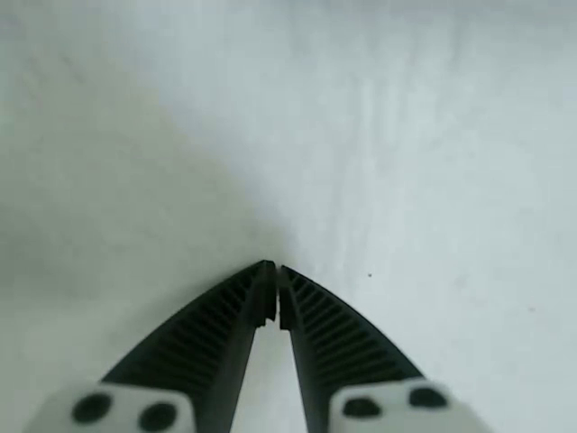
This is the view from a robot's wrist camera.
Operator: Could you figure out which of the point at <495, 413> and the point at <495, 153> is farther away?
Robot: point at <495, 413>
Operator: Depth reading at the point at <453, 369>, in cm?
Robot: 15.2
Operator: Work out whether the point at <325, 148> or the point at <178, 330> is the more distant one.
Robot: point at <325, 148>
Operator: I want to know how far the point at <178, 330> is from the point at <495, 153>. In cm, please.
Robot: 10.2
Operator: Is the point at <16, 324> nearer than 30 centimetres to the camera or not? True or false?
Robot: true
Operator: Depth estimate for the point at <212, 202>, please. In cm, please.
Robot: 12.2
